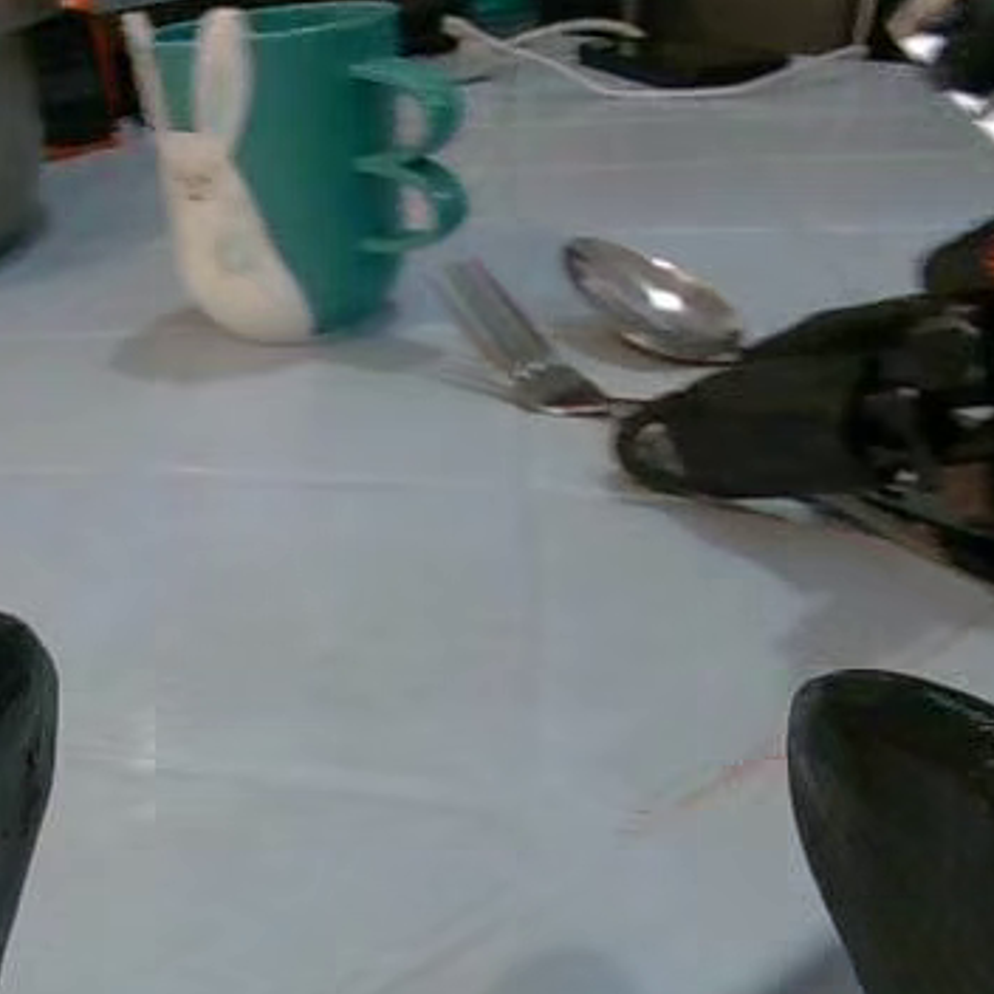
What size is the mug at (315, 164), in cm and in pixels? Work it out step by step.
Real size ≈ 10.9 cm
Opposite edges: (281, 10), (351, 322)
Size in pixels = √((351 − 281)² + (322 − 10)²) = 320 px
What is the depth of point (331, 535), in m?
0.28
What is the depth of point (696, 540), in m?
0.26
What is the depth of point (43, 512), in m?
0.30
